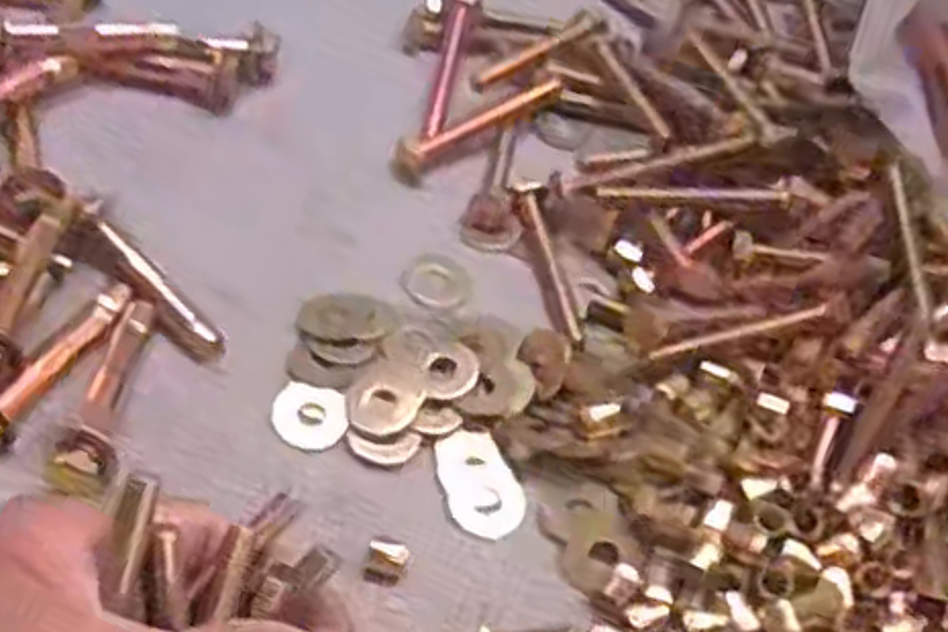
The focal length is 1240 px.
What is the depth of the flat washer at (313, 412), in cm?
35.4
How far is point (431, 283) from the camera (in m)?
0.387
